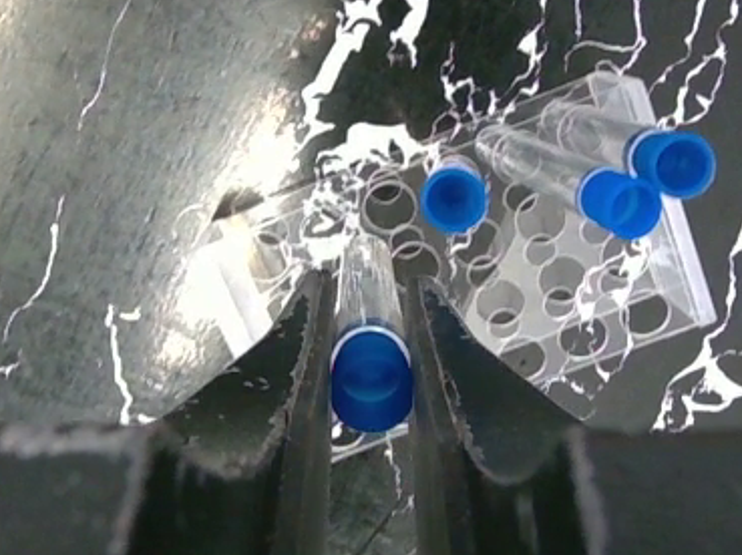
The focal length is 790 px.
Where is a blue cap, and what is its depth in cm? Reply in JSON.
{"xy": [624, 204], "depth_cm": 15.8}
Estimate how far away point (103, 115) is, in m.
0.242
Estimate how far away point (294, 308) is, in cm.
12.1
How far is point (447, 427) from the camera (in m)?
0.078
